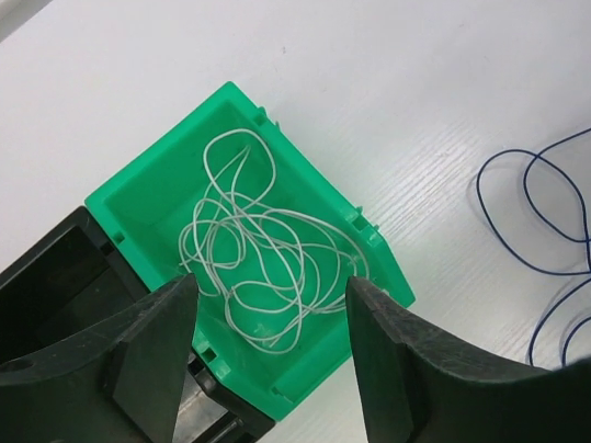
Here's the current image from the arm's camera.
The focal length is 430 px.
### Determine whether the spot at <586, 211> is positioned at a distance of less than 60 cm from the camera.
Yes.

### Determine whether the spot at <167, 64> is positioned at a distance of less than 75 cm from the camera.
Yes.

### Determine whether the spot at <68, 330> is positioned at a distance of less than 70 cm from the camera.
Yes.

